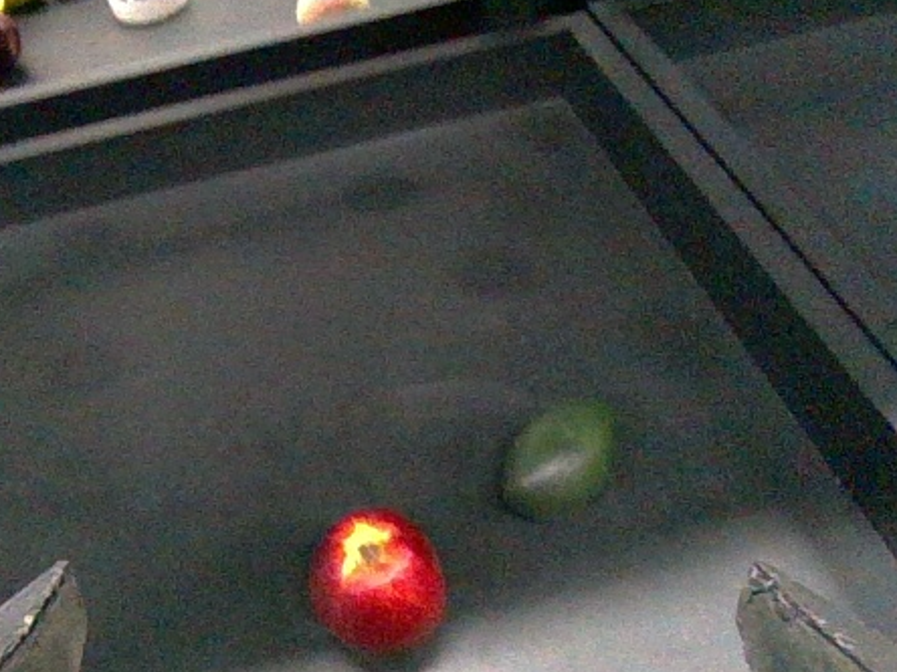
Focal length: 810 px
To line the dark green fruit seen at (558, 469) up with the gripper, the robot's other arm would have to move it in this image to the left.
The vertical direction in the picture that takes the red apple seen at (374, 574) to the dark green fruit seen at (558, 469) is up.
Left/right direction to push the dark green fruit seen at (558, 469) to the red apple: left.
